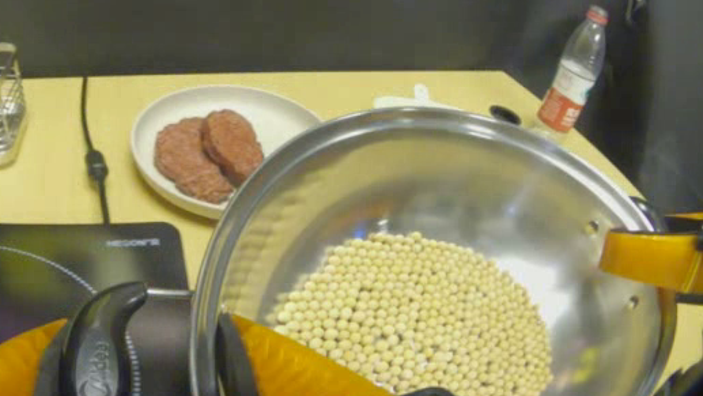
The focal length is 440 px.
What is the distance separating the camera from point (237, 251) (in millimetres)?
166

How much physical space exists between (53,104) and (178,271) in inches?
13.68

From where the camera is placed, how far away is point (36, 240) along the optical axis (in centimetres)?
23.4

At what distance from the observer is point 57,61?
47.2cm

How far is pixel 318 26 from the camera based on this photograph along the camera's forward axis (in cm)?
64.1

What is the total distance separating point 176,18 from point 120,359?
0.56 meters

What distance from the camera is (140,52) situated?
0.53 meters

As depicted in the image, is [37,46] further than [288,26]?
No

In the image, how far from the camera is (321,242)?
0.24m

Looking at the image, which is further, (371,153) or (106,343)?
(371,153)

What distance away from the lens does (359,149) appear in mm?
243

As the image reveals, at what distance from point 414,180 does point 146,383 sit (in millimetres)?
202

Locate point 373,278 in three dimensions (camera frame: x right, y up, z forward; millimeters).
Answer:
(15, -51, 245)

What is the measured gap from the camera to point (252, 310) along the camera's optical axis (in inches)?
7.53

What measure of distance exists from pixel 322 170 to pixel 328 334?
0.308 ft

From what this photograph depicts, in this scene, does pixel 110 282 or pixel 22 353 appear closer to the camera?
pixel 22 353

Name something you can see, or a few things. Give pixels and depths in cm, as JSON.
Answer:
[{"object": "steel pot", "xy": [441, 193], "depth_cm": 28.7}]

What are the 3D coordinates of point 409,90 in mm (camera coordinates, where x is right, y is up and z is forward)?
(102, 186, 689)
